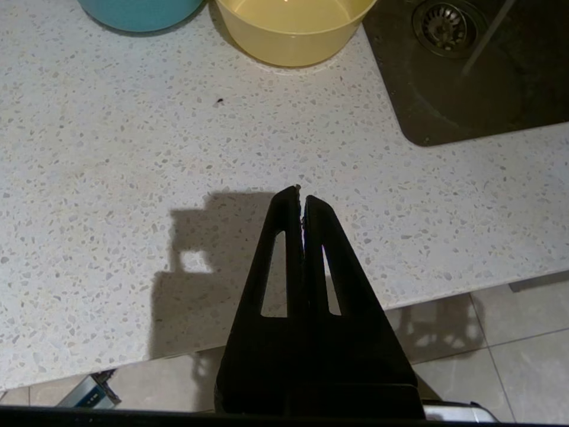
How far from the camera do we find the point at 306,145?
0.272 metres

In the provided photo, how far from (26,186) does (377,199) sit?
0.770 feet

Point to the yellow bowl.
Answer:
(291, 29)

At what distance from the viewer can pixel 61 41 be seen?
28.8cm

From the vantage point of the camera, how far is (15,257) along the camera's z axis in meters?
0.233

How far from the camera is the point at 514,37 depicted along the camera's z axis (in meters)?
0.320

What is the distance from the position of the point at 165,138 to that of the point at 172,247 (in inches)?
3.09

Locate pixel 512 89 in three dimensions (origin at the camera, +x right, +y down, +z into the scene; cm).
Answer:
(17.1, -9.3, 30.2)

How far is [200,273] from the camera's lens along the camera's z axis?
23.8cm

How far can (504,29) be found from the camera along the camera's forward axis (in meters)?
0.322

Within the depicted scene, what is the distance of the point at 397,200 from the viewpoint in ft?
0.864

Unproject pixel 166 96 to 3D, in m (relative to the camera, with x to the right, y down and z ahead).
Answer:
(-0.086, -0.085, 0.277)

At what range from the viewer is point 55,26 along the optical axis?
292mm

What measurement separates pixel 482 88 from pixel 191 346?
27.6 cm

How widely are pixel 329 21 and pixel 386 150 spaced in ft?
0.393
